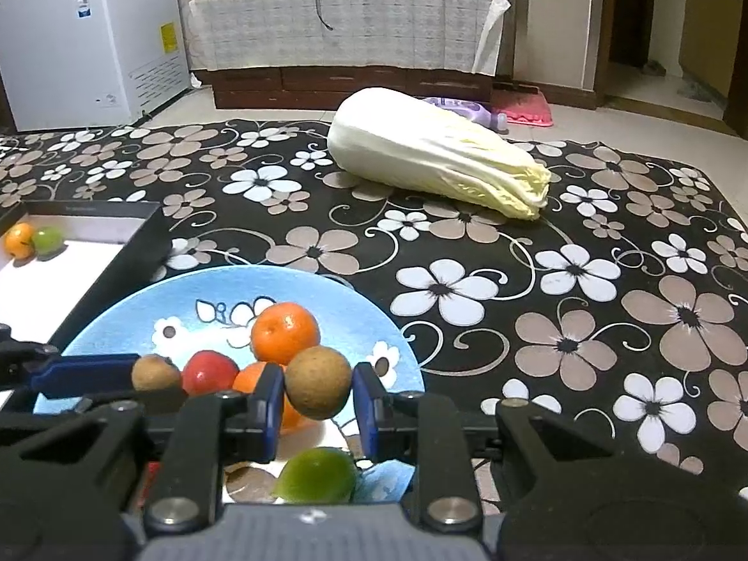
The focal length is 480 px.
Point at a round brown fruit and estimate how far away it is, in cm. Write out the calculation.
Location: (319, 371)
Edge pixels: (302, 413), (333, 350)
Apparent size = √((333 - 302)² + (413 - 350)²) = 70 px
Actual size ≈ 2.1 cm
Distance = focal length × actual size / apparent size = 480 × 2.1 / 70 = 14.4 cm
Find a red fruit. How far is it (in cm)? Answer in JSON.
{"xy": [209, 371], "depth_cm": 23.6}
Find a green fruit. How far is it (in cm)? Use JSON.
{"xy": [319, 475], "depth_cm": 18.9}
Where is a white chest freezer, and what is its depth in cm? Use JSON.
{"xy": [85, 16], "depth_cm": 160.8}
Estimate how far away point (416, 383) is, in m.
0.220
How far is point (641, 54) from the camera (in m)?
2.458
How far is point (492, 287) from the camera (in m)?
0.321
